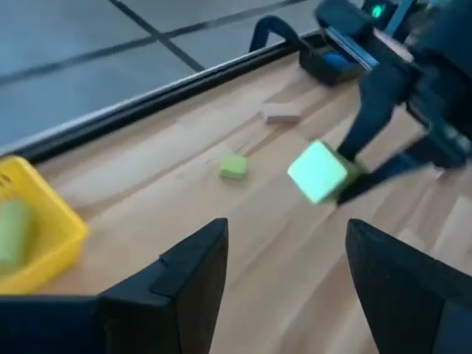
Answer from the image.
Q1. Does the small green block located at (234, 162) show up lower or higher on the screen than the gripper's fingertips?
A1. higher

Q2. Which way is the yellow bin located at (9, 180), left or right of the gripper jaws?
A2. left

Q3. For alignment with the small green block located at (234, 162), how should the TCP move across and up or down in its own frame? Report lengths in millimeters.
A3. left 50 mm, down 67 mm

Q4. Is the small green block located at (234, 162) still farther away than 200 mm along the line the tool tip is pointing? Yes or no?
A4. yes

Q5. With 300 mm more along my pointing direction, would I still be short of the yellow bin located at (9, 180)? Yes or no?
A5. no

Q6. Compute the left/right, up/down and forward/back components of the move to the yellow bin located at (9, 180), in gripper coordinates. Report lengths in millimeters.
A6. left 254 mm, down 48 mm, forward 185 mm

